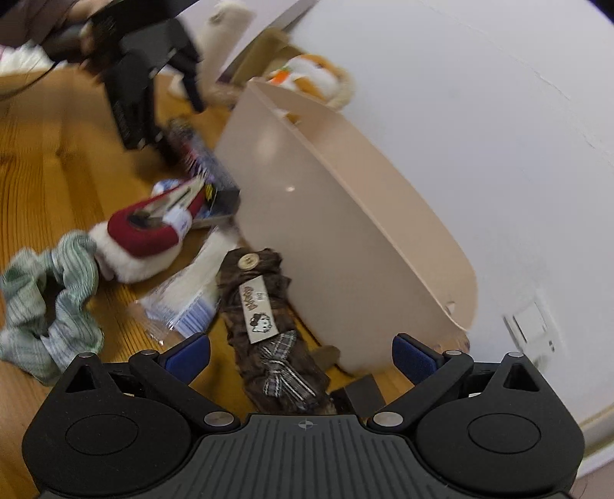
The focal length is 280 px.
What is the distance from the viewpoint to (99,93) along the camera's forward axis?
0.257m

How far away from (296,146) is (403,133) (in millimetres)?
383

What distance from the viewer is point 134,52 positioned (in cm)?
15.3

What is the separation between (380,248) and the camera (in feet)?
0.598

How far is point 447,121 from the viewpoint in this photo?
0.427 metres

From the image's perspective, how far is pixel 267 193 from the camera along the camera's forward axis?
0.755 ft

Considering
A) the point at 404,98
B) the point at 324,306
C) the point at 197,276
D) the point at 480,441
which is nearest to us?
the point at 480,441

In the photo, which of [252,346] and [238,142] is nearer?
[252,346]

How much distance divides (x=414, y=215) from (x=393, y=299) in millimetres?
207

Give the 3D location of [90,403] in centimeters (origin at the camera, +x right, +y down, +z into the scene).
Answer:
(-5.4, 3.4, 5.0)

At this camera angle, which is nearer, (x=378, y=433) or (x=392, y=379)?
(x=378, y=433)

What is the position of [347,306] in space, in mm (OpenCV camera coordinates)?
(32, 28, 214)

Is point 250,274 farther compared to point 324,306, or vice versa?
point 324,306

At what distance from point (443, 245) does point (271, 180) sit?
0.787ft

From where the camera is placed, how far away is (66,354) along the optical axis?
0.340 feet

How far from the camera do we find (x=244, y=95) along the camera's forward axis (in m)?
0.222

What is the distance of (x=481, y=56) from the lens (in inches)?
13.41

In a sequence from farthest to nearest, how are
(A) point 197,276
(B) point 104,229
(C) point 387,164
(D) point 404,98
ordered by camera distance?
(D) point 404,98 → (C) point 387,164 → (A) point 197,276 → (B) point 104,229

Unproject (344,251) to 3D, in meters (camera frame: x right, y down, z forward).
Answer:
(0.027, -0.012, 0.200)

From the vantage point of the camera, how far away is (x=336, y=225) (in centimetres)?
19.7

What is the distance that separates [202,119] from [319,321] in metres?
0.341

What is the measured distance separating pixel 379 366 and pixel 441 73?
1.696 feet

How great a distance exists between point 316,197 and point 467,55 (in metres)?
0.479
